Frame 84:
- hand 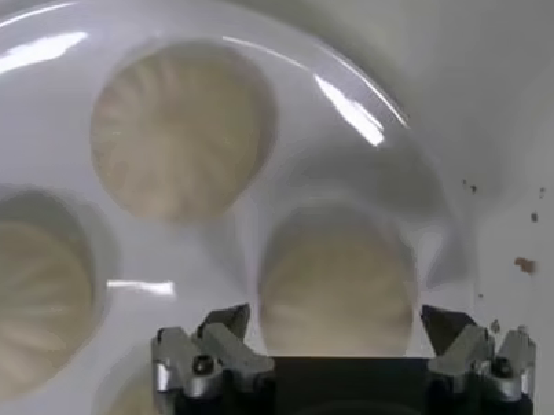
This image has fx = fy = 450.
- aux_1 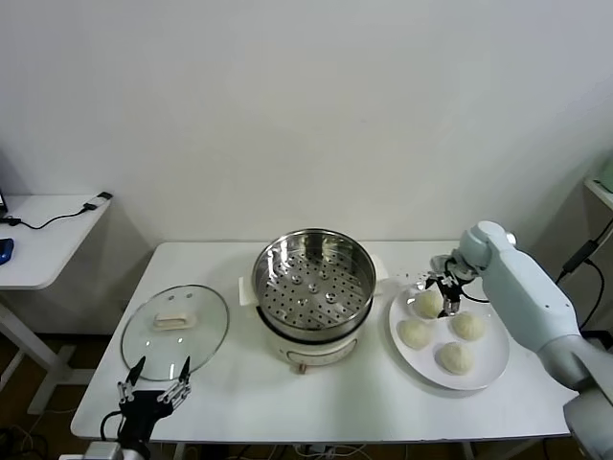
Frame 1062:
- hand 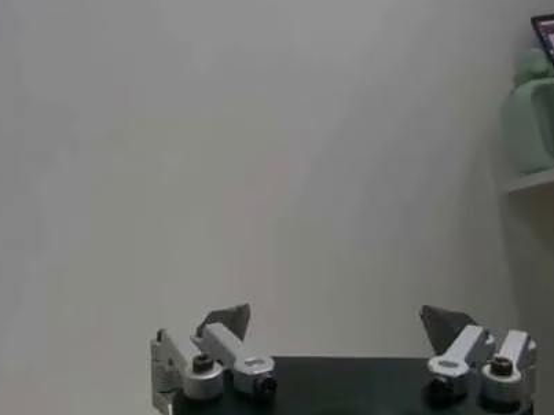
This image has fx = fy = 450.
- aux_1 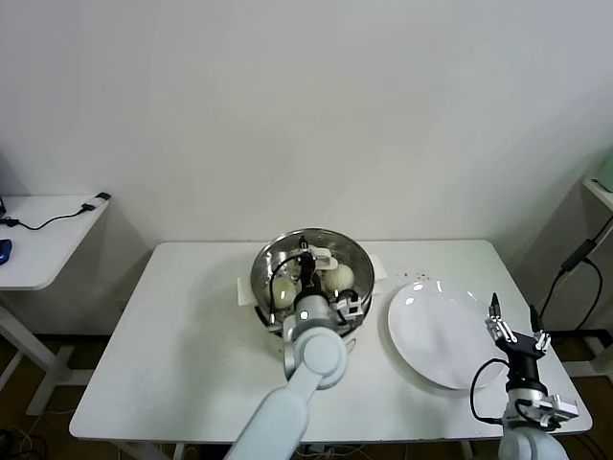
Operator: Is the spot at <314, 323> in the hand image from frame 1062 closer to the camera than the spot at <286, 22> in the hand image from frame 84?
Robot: nope
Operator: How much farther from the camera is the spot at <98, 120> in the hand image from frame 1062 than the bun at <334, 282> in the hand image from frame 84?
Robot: 0.385 meters
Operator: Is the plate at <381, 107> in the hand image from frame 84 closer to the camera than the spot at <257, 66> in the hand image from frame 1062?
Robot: yep
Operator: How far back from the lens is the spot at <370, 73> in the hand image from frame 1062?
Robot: roughly 0.677 meters
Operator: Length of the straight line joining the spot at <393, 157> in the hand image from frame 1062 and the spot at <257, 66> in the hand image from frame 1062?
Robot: roughly 0.239 meters
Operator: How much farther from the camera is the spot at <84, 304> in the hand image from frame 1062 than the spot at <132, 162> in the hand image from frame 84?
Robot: 0.359 meters
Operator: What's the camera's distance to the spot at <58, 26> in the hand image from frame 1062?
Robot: roughly 0.625 meters
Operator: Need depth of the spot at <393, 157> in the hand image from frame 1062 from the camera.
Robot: roughly 0.661 meters
